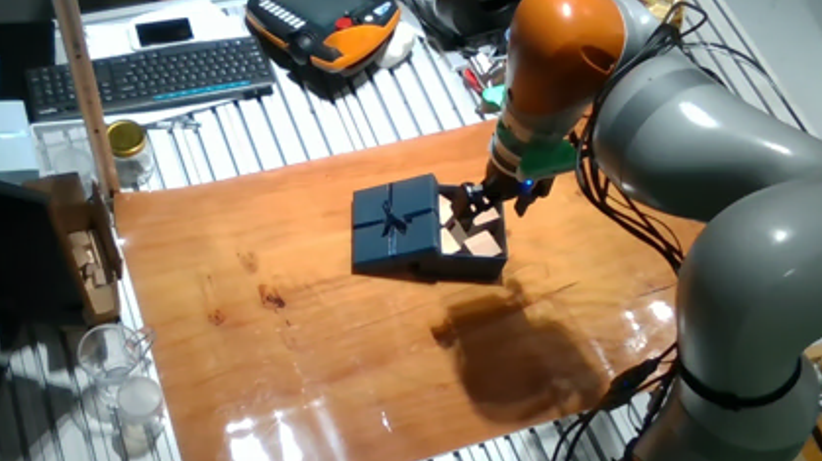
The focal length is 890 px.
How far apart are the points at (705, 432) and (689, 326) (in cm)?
14.4
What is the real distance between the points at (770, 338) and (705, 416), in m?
0.15
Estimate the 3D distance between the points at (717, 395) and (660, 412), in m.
0.13
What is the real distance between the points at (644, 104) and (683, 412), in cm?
30.2
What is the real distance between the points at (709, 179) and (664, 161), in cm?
4.4
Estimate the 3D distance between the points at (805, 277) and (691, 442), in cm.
24.1
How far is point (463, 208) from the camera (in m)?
1.26
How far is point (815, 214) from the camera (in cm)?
71.3
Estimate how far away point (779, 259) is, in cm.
69.8
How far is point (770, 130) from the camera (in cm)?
81.0
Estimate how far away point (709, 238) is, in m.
0.74
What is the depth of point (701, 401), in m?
0.84
